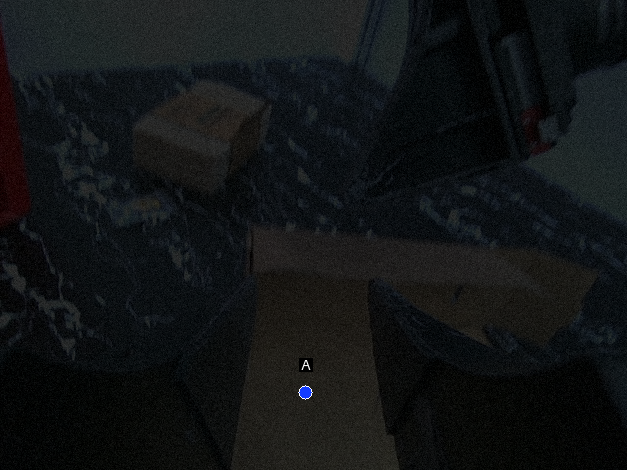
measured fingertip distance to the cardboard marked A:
15 centimetres
